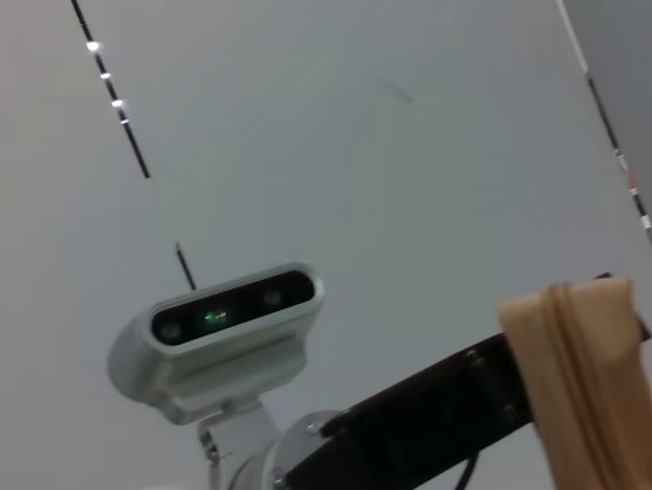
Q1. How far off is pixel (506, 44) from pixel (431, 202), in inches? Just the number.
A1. 6.5

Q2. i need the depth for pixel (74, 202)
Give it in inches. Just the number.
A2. 29.4

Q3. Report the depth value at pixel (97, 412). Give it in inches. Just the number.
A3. 29.7

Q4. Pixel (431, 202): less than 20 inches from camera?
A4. no

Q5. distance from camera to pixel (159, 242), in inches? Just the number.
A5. 29.8

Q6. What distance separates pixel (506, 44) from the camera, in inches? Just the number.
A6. 31.3

